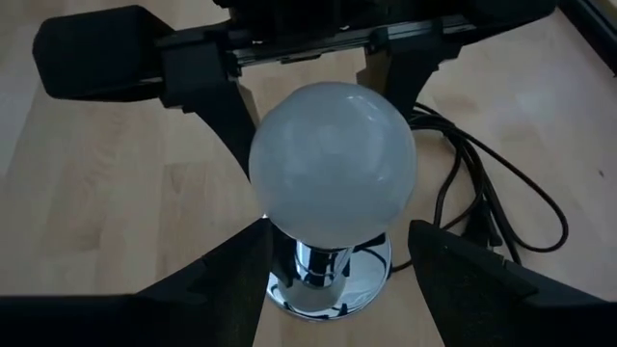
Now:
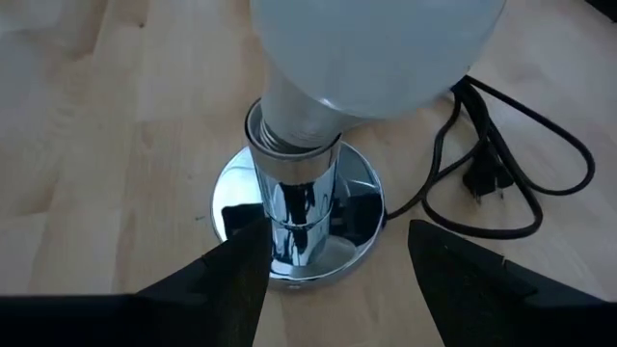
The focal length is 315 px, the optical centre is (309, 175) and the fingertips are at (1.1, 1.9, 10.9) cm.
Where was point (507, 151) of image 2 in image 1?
[499, 209]
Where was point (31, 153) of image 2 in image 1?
[79, 191]
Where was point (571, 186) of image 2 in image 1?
[549, 245]
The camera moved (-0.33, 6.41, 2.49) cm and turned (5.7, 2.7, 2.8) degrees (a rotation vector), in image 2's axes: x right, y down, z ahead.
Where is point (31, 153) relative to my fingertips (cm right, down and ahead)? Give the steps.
In image 1: (79, 191)
Lens distortion: small
Corrected for the turn = (79, 191) rotated by (-5.7, -2.7, -2.8) degrees = (54, 236)
Disparity in y = 236 - 153 = 83 px
Pixels from centre = 236 - 175 = 61 px
Depth = (focal length × move down - pixels from centre × move ahead) / disparity = (315 × 6.41 - 61 × 2.49) / 83 = (2019.15 - 151.89) / 83 = 1867.26 / 83 = 22.5 cm
Right of the camera ≈ -20.2 cm
Down from the camera ≈ -1.6 cm
Offset = (right, down, depth) - fingertips = (-20.2, -1.6, 22.5) - (1.1, 1.9, 10.9) = (-21.3, -3.5, 11.6) cm
Between the fingers? no
